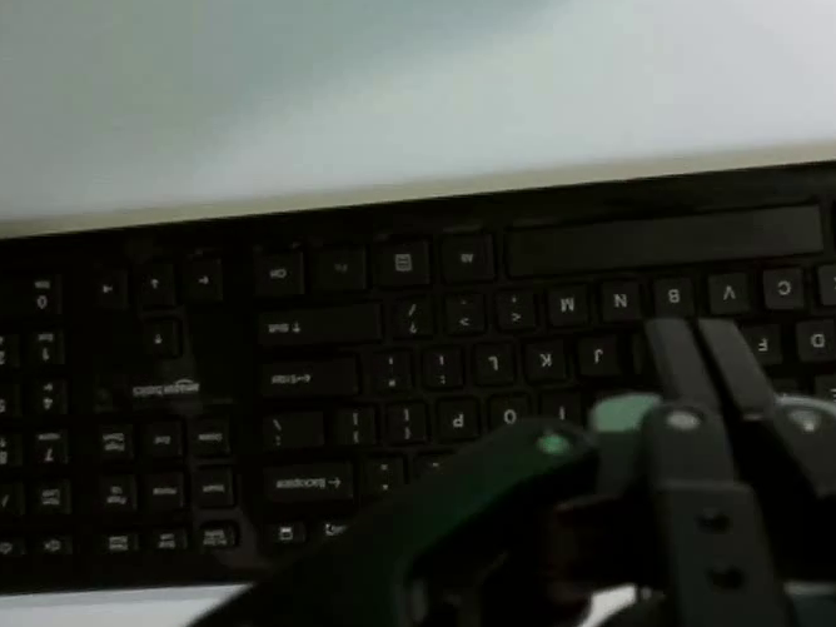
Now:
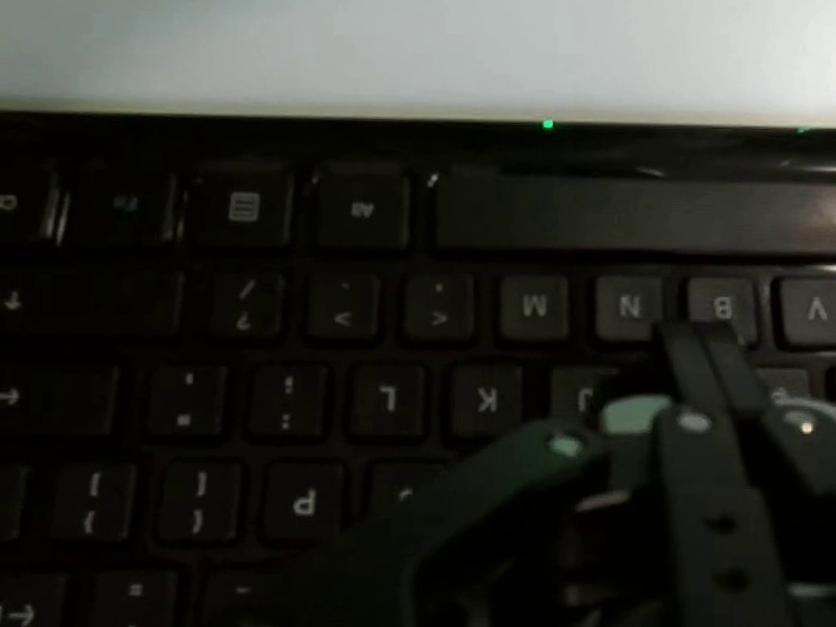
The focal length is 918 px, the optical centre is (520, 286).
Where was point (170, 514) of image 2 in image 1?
[393, 430]
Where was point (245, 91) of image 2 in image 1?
[390, 177]
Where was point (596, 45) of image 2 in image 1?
[597, 119]
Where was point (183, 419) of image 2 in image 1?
[391, 382]
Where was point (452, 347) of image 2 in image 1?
[524, 331]
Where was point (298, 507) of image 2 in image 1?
[455, 423]
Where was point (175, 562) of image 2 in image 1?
[400, 452]
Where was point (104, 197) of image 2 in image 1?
[329, 264]
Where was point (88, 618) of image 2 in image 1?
[364, 481]
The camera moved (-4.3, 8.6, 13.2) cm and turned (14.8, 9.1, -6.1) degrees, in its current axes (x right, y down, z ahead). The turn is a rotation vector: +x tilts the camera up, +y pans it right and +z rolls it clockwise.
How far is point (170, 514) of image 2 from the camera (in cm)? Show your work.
Same point in image 1: (393, 430)
Lens distortion: small
Without the rotation = (393, 430) rotated by (-14.8, -9.1, 6.1) degrees = (192, 675)
Parallax in y = 675 − 514 = 161 px
Pixels from centre = 675 − 286 = 389 px
Depth = (focal length × move down − pixels from centre × move ahead) / parallax = (918 × 8.6 − 389 × 13.2) / 161 = (7894.8 − 5134.8) / 161 = 2760 / 161 = 17.1 cm
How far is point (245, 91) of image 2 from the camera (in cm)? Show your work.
Same point in image 1: (390, 177)
Lens distortion: small
Without the rotation = (390, 177) rotated by (-14.8, -9.1, 6.1) degrees = (236, 394)
Parallax in y = 394 − 91 = 303 px
Pixels from centre = 394 − 286 = 108 px
Depth = (focal length × move down − pixels from centre × move ahead) / parallax = (918 × 8.6 − 108 × 13.2) / 303 = (7894.8 − 1425.6) / 303 = 6469.2 / 303 = 21.4 cm
